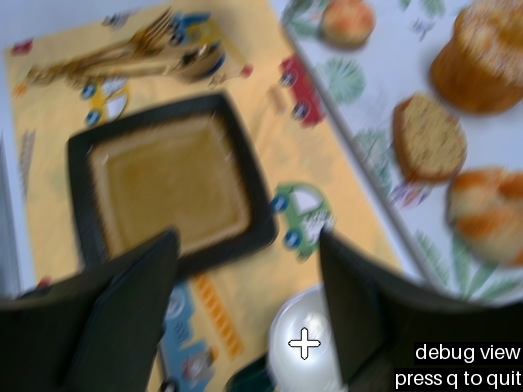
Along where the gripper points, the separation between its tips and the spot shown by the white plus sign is 0.5 centimetres.
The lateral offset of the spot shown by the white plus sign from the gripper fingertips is 4.7 centimetres to the right.
